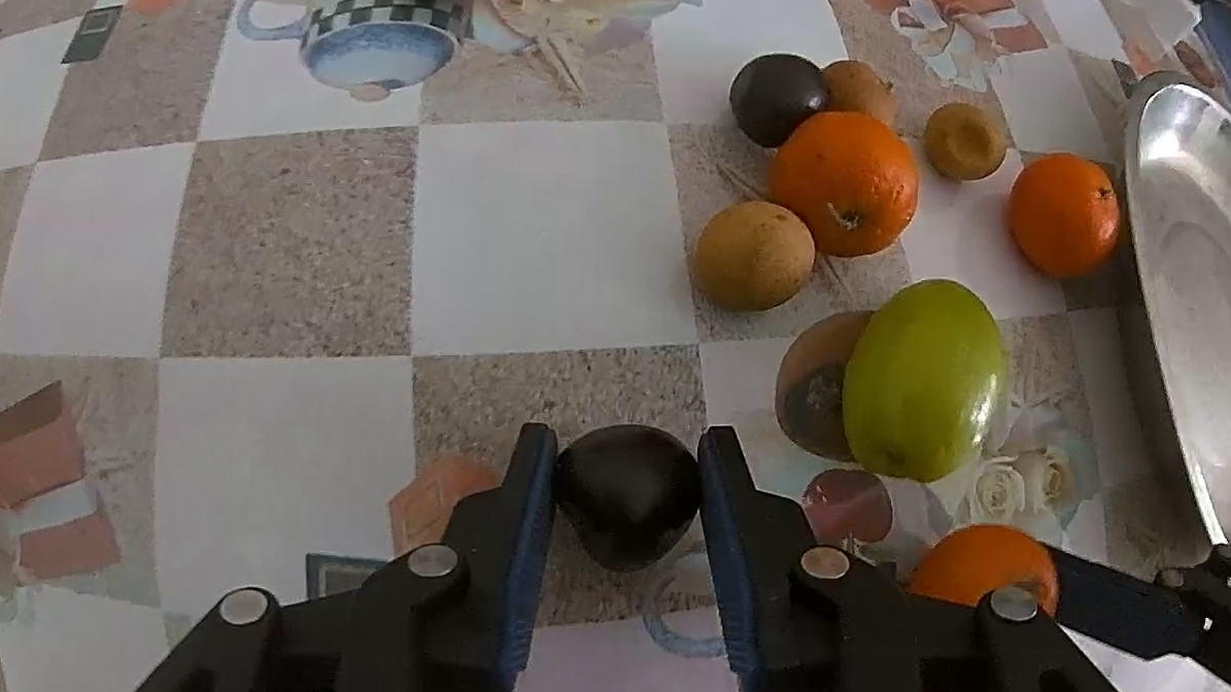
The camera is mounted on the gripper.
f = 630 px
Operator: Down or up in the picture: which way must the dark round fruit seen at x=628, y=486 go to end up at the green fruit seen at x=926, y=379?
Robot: up
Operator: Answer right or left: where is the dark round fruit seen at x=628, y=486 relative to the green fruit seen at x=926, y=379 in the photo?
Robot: left
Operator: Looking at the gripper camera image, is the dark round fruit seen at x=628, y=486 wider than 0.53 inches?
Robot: yes
